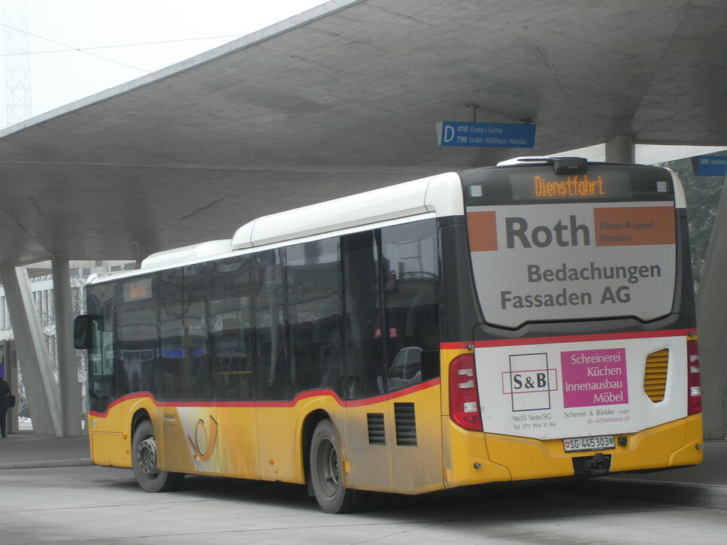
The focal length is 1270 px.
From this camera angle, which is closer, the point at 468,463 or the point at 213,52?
the point at 468,463

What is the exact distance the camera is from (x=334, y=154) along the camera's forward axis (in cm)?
2266

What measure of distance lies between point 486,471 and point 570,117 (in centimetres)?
1012

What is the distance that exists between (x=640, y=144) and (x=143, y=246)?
18.1 m

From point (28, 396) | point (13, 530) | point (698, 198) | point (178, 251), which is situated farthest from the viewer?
point (698, 198)

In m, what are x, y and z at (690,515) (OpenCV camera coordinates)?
(3.02, 2.25, 11.62)

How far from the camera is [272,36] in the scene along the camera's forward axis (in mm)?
15618

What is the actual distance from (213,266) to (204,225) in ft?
56.3

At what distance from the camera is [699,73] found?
16.8 metres

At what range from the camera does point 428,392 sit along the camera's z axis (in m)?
11.3

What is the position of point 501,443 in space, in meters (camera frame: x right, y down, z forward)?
(1.22, 1.50, 11.11)

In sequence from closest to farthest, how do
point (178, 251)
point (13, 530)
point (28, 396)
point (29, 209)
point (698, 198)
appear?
point (13, 530), point (178, 251), point (29, 209), point (28, 396), point (698, 198)

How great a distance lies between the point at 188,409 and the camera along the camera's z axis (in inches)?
632

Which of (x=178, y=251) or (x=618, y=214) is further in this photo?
(x=178, y=251)

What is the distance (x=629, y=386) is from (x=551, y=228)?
5.36ft

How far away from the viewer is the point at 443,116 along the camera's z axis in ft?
64.7

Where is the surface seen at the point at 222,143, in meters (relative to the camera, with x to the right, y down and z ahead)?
(-2.39, -2.18, 21.45)

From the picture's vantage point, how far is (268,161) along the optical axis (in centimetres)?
2325

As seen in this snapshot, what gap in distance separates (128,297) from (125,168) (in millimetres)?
6190

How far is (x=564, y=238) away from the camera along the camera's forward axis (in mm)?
11604

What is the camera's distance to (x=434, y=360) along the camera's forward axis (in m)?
11.3

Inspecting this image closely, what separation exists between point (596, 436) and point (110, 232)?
2343cm

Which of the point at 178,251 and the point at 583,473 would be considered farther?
the point at 178,251
